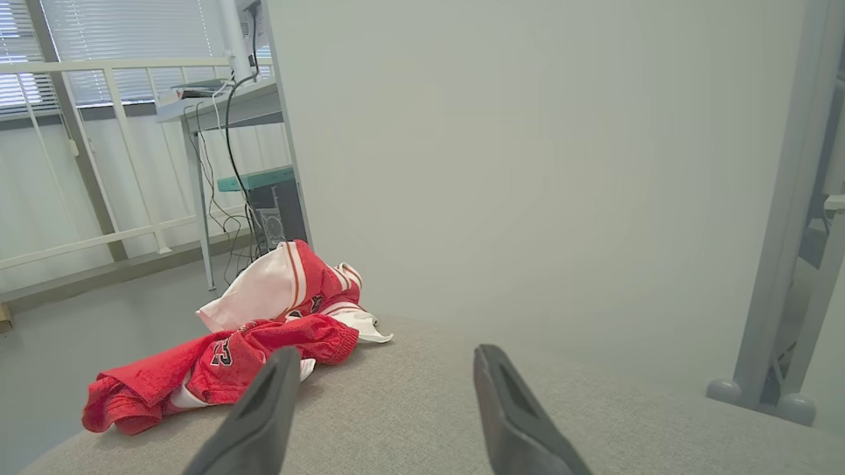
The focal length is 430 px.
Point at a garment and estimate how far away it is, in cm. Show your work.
Pixel: (195, 376)
Endpoints: (82, 418), (344, 324)
Size in pixels = sqrt((344 - 82)**2 + (418 - 324)**2) = 278 px
Physical size ~ 24.9 cm
Distance from the camera = focal length * physical size / size in pixels = 430 * 24.9 / 278 = 38.5 cm
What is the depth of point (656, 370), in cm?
61.0
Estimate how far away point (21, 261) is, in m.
1.58
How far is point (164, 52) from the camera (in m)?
1.64
